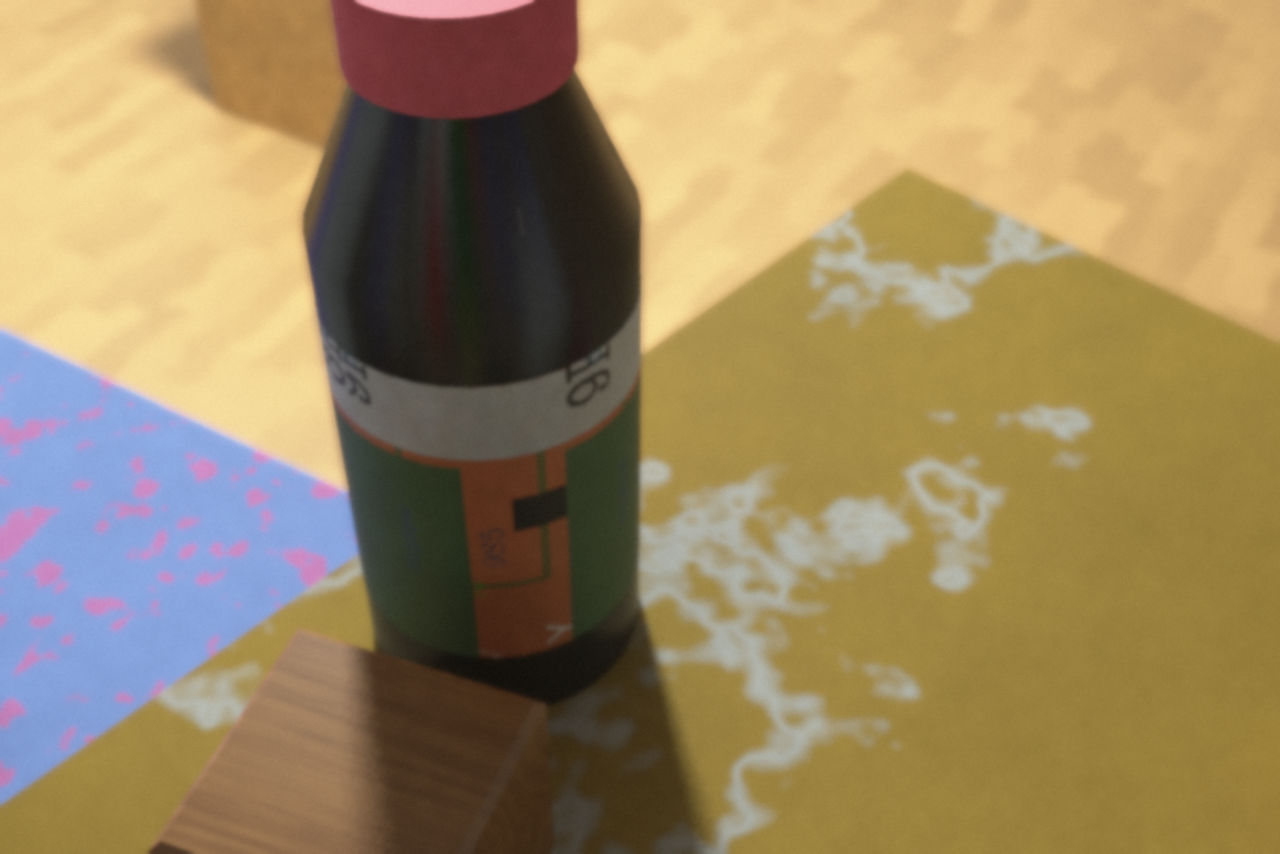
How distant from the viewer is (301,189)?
197.2cm

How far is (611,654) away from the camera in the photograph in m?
0.25

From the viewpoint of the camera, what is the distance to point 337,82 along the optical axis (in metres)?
1.95

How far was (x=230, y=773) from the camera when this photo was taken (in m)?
0.20

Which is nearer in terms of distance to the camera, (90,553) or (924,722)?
(924,722)

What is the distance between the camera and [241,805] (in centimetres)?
19.1

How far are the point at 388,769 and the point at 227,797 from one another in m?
0.02

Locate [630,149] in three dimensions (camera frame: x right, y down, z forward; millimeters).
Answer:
(-13, -373, 2045)

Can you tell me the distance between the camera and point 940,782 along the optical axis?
0.24 m

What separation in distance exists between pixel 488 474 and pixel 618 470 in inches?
0.92

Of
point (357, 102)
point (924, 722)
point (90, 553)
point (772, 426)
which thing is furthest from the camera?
point (772, 426)

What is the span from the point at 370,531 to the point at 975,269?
6.44 inches

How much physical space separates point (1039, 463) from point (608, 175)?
0.424 feet

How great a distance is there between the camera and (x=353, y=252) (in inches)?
7.55

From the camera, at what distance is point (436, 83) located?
177 millimetres

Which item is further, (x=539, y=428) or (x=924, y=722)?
(x=924, y=722)

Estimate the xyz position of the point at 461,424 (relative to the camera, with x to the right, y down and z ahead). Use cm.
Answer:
(-2.4, 0.0, 20.3)

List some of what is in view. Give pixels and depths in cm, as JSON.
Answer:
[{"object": "bottle", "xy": [482, 340], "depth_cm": 19.3}]
